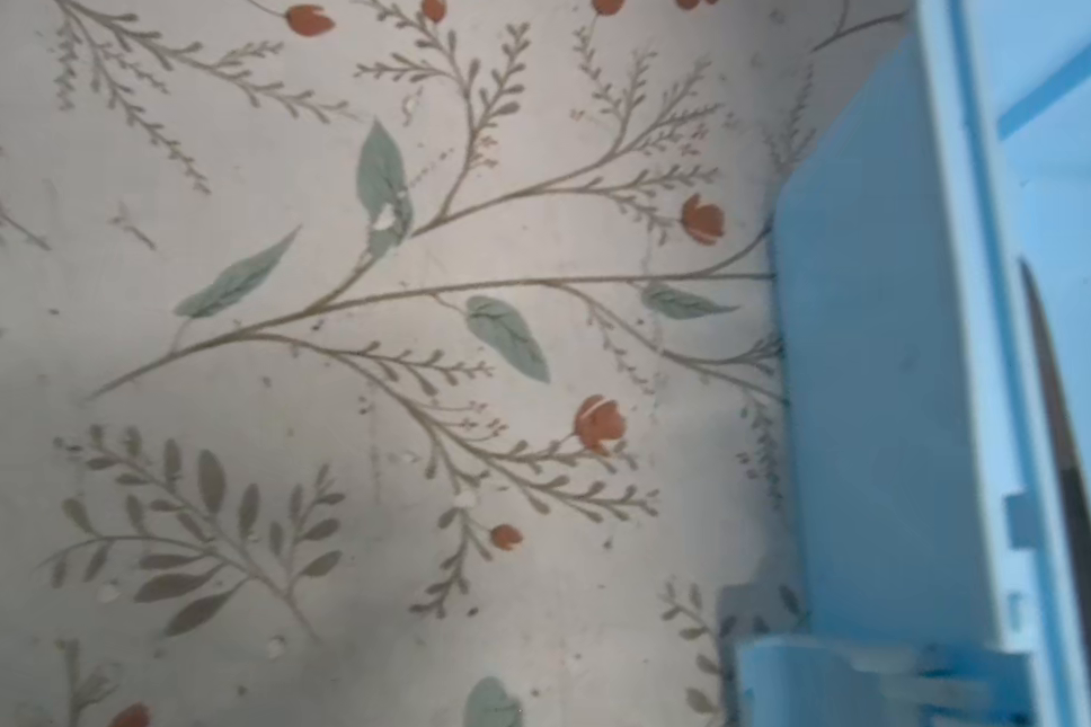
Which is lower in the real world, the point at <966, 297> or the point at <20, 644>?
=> the point at <20, 644>
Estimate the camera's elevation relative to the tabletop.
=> 15.8 cm
